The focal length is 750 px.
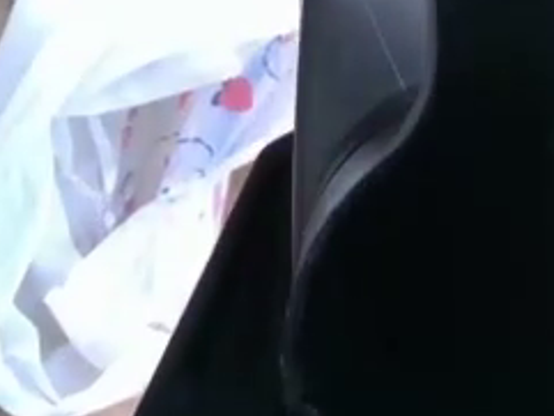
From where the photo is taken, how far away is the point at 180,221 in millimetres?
525

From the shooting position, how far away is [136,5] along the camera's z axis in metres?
0.33

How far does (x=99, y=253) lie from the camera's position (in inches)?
20.16

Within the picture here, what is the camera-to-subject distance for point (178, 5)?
0.33 m

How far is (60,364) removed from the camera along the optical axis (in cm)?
45.2

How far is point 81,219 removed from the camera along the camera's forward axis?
19.92 inches

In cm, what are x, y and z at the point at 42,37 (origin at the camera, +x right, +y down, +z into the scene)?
(-10.3, -7.7, 34.3)

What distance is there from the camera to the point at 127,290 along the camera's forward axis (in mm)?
508

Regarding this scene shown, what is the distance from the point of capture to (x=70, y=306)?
484 millimetres

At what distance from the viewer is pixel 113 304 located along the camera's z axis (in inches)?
19.54
